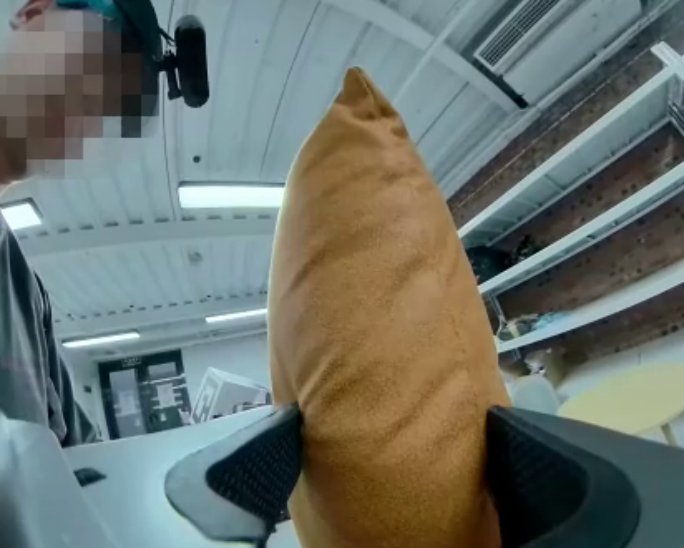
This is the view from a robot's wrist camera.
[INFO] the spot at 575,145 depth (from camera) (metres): 0.89
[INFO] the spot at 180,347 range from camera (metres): 4.78
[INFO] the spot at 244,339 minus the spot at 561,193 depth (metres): 4.04
